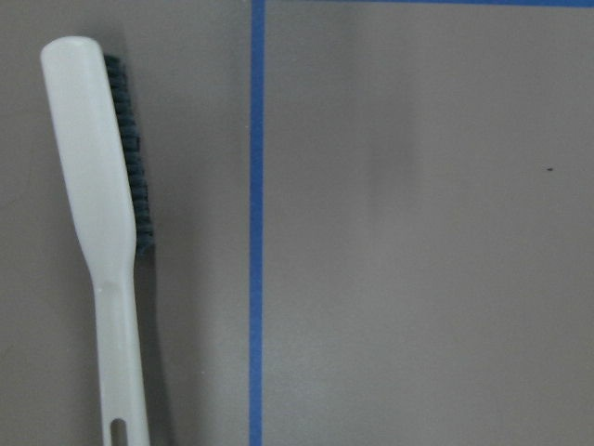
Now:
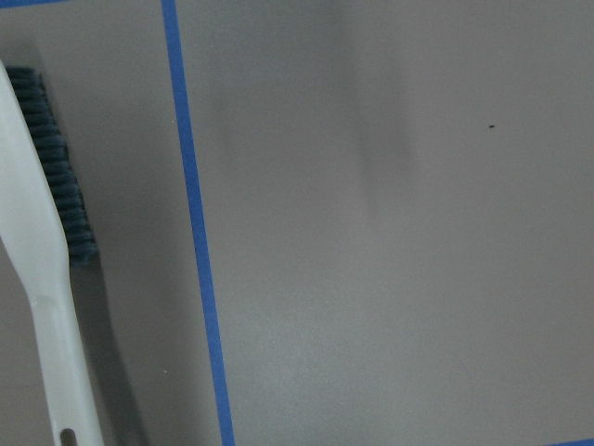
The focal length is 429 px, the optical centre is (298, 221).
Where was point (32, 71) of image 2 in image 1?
[118, 60]
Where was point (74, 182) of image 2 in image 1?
[142, 174]
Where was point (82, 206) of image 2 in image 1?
[146, 198]
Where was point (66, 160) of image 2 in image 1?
[137, 151]
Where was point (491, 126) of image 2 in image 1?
[548, 172]
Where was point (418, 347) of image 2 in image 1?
[453, 377]
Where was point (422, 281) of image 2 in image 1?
[466, 312]
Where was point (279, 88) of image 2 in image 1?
[353, 109]
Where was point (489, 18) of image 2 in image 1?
[559, 69]
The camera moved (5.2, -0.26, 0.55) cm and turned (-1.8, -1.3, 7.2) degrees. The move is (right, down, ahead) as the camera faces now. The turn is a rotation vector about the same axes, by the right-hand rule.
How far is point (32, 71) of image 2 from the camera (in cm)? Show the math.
Match in image 1: (118, 60)
Lens distortion: small
Corrected for the turn = (118, 60) rotated by (1.8, 1.3, -7.2) degrees = (108, 70)
Parallax in x = 108 − 32 = 76 px
Pixels from centre = 108 − 298 = -190 px
Depth = (focal length × move right − pixels from centre × move ahead) ÷ parallax = (429 × 5.2 − (-190) × 0.55) ÷ 76 = (2230.8 − (-104.5)) ÷ 76 = 2335.3 ÷ 76 = 30.7 cm
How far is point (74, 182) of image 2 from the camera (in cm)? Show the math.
Match in image 1: (142, 174)
Lens distortion: small
Corrected for the turn = (142, 174) rotated by (1.8, 1.3, -7.2) degrees = (147, 180)
Parallax in x = 147 − 74 = 73 px
Pixels from centre = 147 − 298 = -151 px
Depth = (focal length × move right − pixels from centre × move ahead) ÷ parallax = (429 × 5.2 − (-151) × 0.55) ÷ 73 = (2230.8 − (-83.05)) ÷ 73 = 2313.85 ÷ 73 = 31.7 cm
